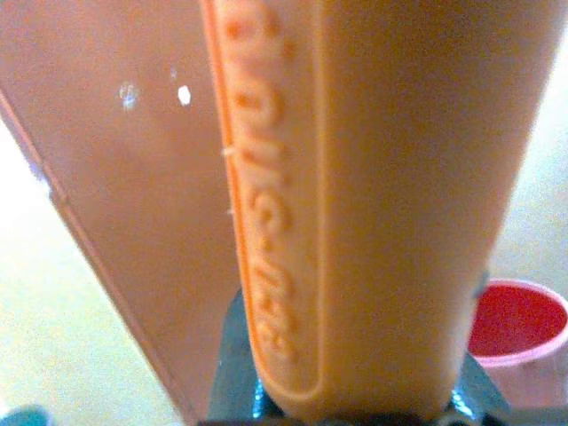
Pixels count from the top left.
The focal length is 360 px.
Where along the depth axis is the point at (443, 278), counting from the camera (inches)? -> 2.5 inches, roughly.
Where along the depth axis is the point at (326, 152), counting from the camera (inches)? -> 2.2 inches, roughly.
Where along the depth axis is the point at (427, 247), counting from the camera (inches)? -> 2.4 inches, roughly.
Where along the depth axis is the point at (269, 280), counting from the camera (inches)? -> 2.6 inches, roughly.
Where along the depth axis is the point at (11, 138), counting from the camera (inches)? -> 33.2 inches, roughly.
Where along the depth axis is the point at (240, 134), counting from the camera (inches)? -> 2.4 inches, roughly.
